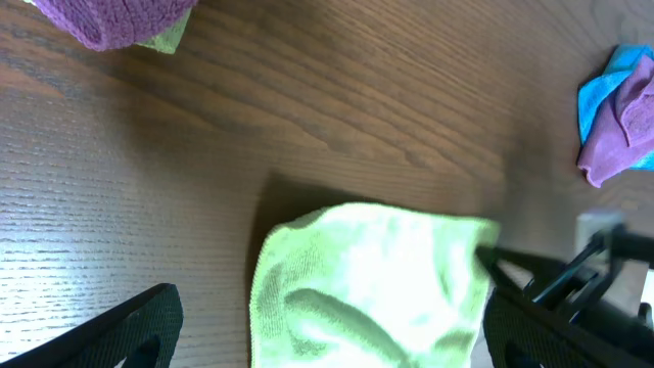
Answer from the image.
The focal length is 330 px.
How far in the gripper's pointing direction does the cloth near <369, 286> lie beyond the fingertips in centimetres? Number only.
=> 15.1
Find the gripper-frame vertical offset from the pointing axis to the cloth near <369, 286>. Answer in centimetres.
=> down: 13.6
